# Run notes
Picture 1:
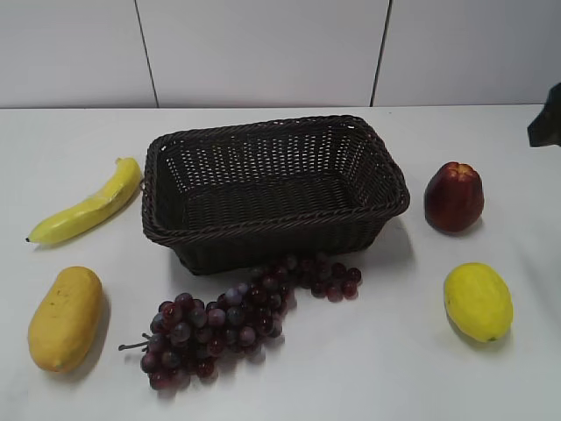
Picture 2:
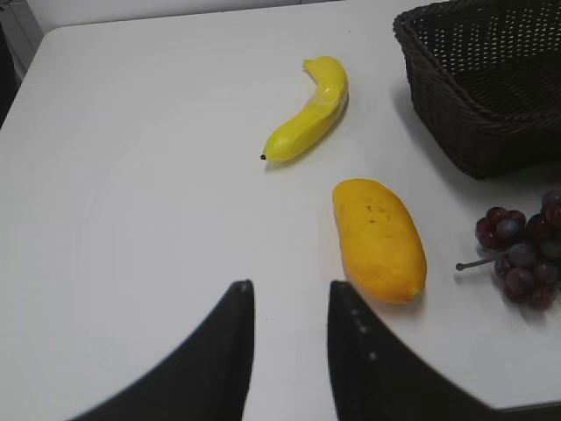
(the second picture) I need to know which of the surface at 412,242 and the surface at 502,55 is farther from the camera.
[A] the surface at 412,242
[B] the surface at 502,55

[B]

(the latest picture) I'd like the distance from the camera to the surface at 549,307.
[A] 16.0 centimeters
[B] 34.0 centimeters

[B]

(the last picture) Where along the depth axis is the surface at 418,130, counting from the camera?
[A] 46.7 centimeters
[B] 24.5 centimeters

[A]

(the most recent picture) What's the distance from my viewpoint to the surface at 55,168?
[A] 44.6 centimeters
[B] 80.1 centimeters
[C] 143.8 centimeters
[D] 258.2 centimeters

[A]

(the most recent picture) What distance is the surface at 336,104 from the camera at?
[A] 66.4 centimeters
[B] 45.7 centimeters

[B]

